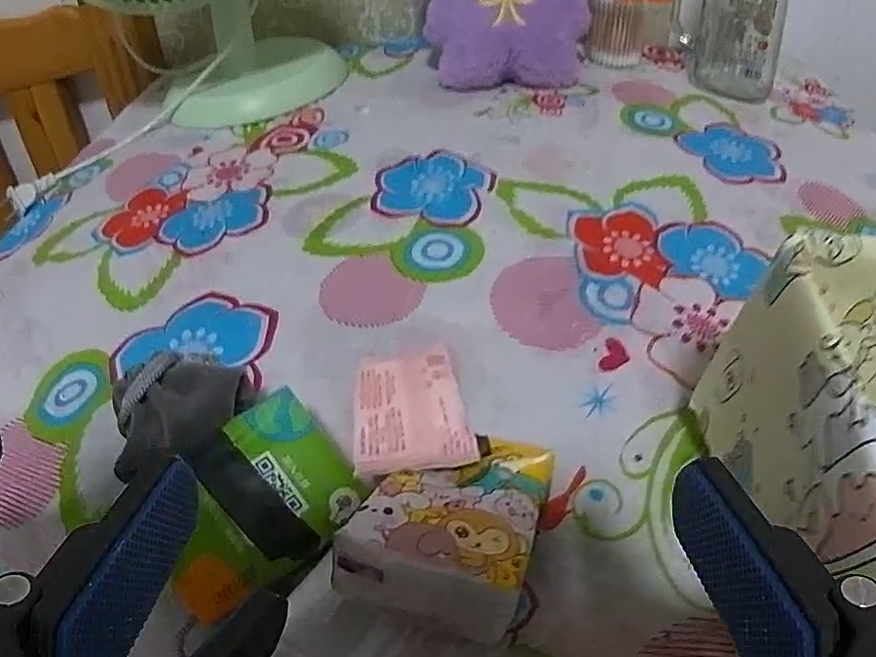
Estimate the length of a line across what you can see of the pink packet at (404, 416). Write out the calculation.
Real size: about 3.9 cm
Edge pixels: (354, 429), (462, 402)
Apparent size = sqrt((462 - 354)^2 + (429 - 402)^2) = 111 px
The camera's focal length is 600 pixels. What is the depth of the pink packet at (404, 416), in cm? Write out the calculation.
Depth = focal length * real size / apparent size = 600 * 3.9 / 111 = 21.1 cm
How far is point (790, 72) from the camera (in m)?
0.522
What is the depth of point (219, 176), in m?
0.400
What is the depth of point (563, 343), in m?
0.267
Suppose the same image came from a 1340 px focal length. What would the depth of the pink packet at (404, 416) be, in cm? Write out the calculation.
Depth = focal length * real size / apparent size = 1340 * 3.9 / 111 = 47.1 cm
